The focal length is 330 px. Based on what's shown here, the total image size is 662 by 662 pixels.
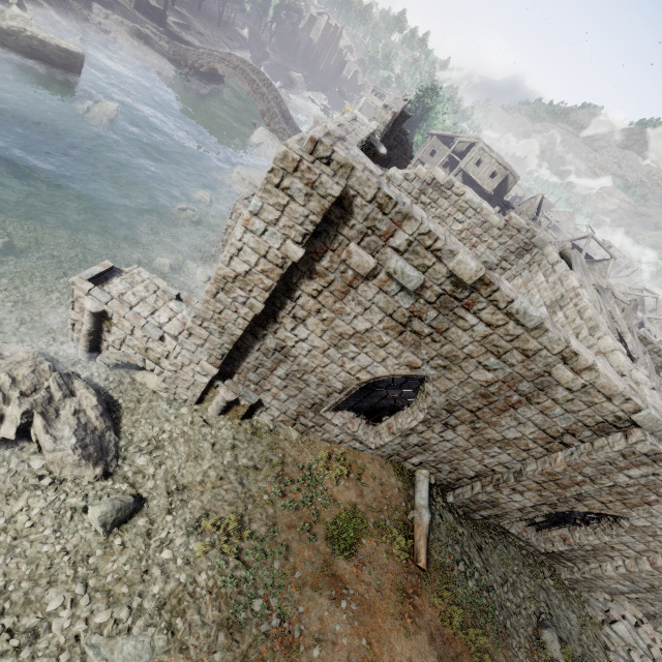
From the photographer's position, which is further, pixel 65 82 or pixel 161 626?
pixel 65 82

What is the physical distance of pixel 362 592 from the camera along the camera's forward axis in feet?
24.7

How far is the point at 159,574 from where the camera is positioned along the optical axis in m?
7.21

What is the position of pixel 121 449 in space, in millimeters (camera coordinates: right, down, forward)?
(-5740, 3245, 9070)

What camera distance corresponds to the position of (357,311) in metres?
7.59

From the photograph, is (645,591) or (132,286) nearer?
(132,286)

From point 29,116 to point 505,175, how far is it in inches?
1748

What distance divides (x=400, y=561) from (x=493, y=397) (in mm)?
4665

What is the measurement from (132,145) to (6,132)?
7114mm

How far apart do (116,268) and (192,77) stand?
1436 inches

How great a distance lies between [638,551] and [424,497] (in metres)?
7.18

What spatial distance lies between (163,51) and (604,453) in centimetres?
4630

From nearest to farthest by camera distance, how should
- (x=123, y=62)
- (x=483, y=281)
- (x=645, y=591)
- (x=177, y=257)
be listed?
(x=483, y=281) < (x=645, y=591) < (x=177, y=257) < (x=123, y=62)

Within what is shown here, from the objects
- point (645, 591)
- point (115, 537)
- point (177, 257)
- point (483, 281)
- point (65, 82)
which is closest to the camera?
point (483, 281)

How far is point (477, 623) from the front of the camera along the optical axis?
26.7 ft

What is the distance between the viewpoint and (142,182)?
20.8 meters

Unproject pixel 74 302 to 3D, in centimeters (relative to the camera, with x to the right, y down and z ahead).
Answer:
(-747, -83, 966)

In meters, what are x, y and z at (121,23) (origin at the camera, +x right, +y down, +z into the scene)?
(-20.05, -29.46, 31.69)

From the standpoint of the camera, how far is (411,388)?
13.3m

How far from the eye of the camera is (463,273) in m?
6.36

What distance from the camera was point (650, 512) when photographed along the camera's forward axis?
9109 millimetres

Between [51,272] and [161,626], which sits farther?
[51,272]

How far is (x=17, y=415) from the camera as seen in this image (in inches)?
314
